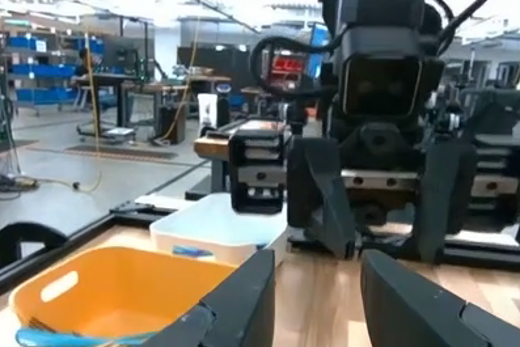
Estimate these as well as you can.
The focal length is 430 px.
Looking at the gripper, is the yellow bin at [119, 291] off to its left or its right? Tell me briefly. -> The yellow bin lies to the gripper's left.
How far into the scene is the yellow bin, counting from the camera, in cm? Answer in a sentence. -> The yellow bin appears at a camera distance of 46.9 centimetres.
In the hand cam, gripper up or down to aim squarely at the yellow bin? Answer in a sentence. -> In the wrist camera frame, the gripper points at the yellow bin by going down.
